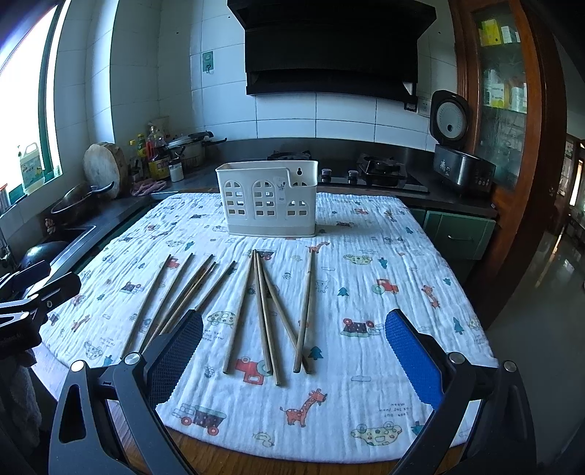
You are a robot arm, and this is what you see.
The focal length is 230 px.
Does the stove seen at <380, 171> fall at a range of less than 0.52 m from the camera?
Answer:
nope
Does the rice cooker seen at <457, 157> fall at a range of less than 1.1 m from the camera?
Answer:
yep
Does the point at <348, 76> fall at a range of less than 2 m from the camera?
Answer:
yep
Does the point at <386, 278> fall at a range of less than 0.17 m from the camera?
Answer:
nope
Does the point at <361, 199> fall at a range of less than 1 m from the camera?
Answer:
yep
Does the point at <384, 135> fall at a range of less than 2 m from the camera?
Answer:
yep
